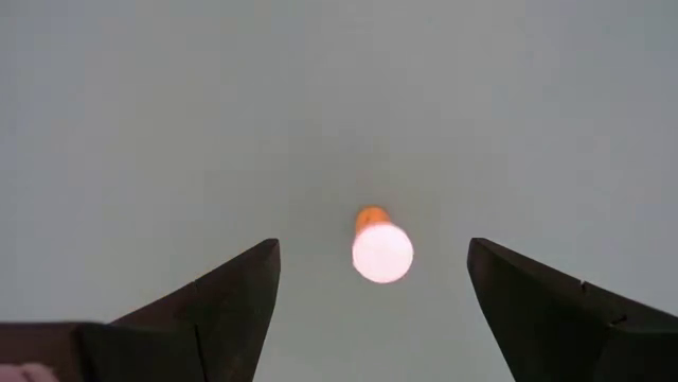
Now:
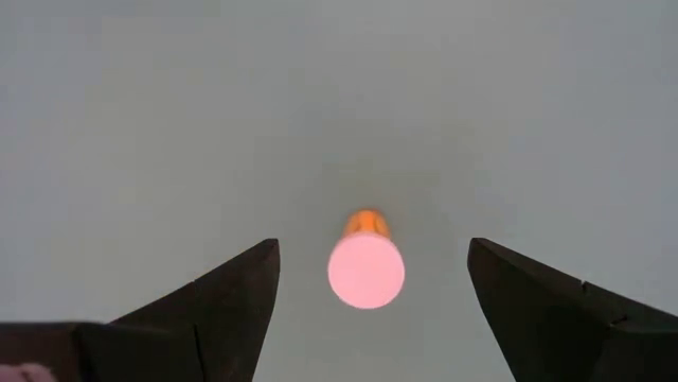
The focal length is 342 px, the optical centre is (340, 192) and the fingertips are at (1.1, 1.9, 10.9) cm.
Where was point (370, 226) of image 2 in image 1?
[378, 219]
